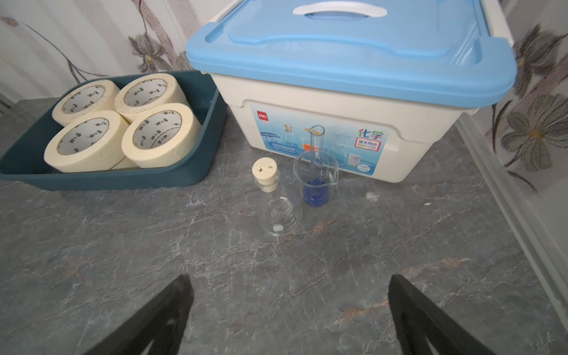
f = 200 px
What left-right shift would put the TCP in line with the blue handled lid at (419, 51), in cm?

right: 11.8 centimeters

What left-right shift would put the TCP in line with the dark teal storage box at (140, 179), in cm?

left: 23.5 centimeters

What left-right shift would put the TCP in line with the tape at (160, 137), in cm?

left: 22.5 centimeters

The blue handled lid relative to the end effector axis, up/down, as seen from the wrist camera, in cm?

up: 9.9 centimeters

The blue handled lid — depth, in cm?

about 18.2 centimeters

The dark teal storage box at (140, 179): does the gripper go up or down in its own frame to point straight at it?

down

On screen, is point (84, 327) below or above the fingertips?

below

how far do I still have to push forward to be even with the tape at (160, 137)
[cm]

about 27.4 centimeters

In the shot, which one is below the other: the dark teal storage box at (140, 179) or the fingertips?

the fingertips

